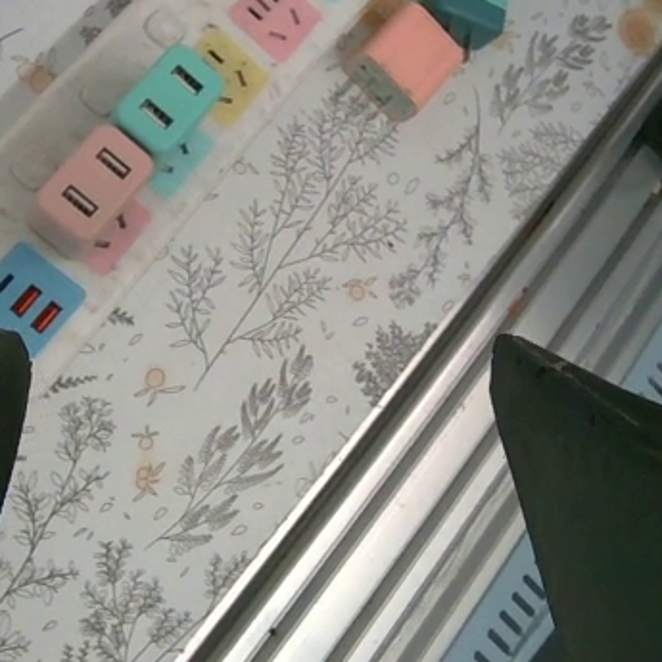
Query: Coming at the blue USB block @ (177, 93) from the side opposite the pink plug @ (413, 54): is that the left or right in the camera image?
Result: Left.
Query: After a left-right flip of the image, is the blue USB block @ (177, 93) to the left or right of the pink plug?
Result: Right.
